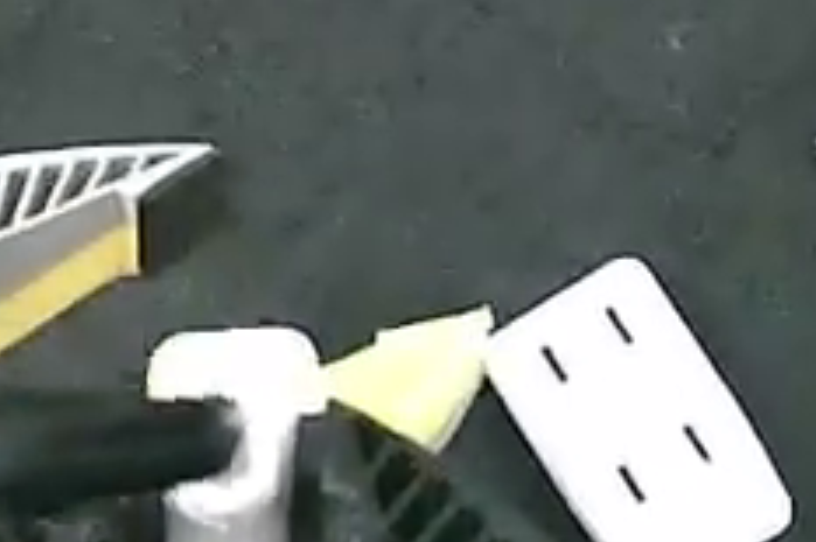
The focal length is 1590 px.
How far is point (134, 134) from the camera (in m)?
0.283
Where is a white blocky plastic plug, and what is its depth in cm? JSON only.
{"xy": [635, 428], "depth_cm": 24.3}
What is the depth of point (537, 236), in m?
0.271
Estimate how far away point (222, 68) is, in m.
0.284
